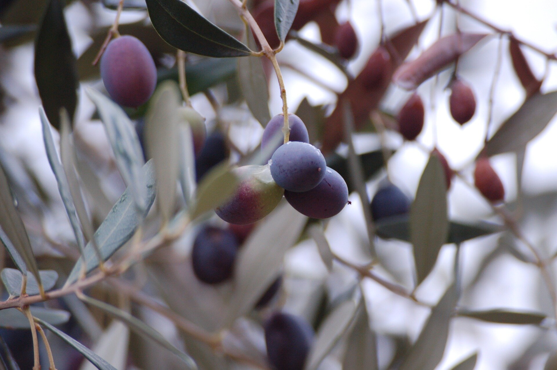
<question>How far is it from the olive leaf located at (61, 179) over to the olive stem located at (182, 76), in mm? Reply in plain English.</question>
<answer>As the crow flies, the olive leaf located at (61, 179) to the olive stem located at (182, 76) is 63 mm.</answer>
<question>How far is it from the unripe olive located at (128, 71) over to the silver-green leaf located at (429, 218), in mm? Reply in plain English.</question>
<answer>As the crow flies, the unripe olive located at (128, 71) to the silver-green leaf located at (429, 218) is 120 mm.</answer>
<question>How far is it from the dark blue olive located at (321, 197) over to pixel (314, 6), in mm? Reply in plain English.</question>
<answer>As the crow flies, the dark blue olive located at (321, 197) to pixel (314, 6) is 139 mm.</answer>
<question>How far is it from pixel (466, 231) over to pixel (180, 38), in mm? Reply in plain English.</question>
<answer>As the crow flies, pixel (466, 231) to pixel (180, 38) is 140 mm.</answer>
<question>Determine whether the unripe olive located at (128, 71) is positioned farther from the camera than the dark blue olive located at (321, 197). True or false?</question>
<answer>True.</answer>
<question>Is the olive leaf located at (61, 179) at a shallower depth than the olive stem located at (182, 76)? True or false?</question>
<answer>True.</answer>
